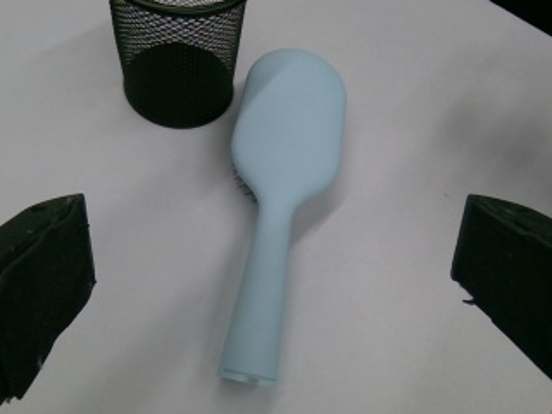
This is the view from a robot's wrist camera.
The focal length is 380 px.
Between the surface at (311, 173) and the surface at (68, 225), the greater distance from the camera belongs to the surface at (311, 173).
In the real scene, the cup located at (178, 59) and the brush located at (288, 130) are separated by 3.1 inches, point to point.
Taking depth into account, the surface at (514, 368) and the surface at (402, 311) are 3.1 inches apart.
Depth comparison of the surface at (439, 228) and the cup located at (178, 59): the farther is the surface at (439, 228).
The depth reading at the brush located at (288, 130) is 9.3 inches.
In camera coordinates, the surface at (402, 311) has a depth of 9.6 inches.
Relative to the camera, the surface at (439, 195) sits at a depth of 11.6 inches.
